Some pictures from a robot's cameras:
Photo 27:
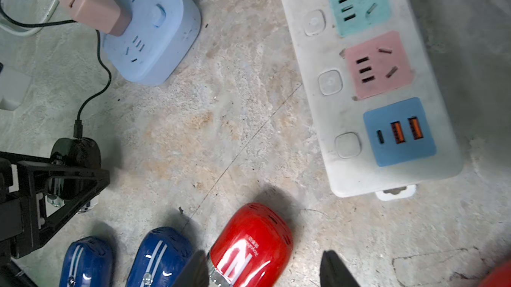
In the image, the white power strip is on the right.
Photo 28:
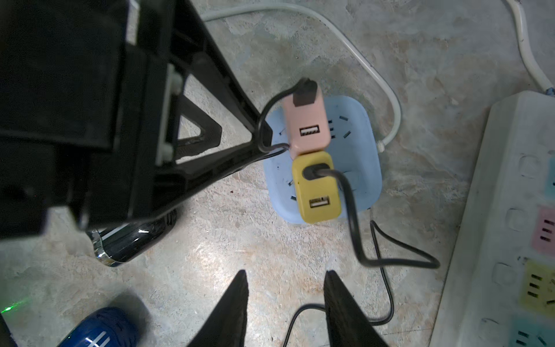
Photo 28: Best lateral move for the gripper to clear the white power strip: left.
